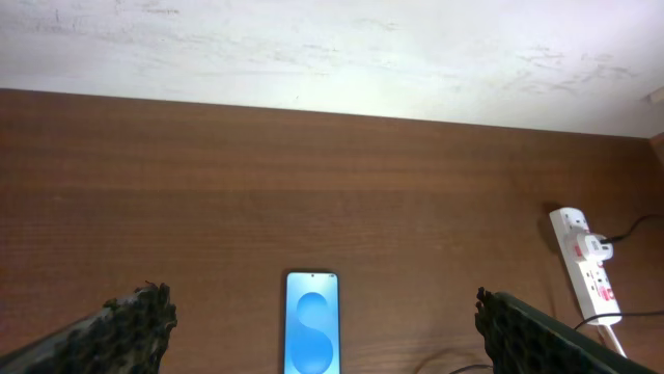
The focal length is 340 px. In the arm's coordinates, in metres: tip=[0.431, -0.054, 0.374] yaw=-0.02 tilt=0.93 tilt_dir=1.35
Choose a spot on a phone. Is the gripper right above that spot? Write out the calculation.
Phone: pixel (312, 352)
Spot straight below the gripper: (251, 338)
Gap right in the image ≈ 0.079 m
Gap up in the image ≈ -0.016 m
Image right, in the arm's axes = (cos(yaw), sin(yaw)) = (cos(-0.02), sin(-0.02)) = (1.000, -0.020)
Image up, in the arm's axes = (-sin(yaw), cos(yaw)) = (0.020, 1.000)
Move = gap right · image right + gap up · image up = 0.079 · (1.000, -0.020) + (-0.016) · (0.020, 1.000) = (0.079, -0.018) m
Target = tip + move = (0.431, -0.054) + (0.079, -0.018) = (0.510, -0.072) m
Length of the move = √(0.079² + (-0.018)²) = 0.081 m
Lined up (within 0.02 m)? 0.081 ≥ 0.02, so no
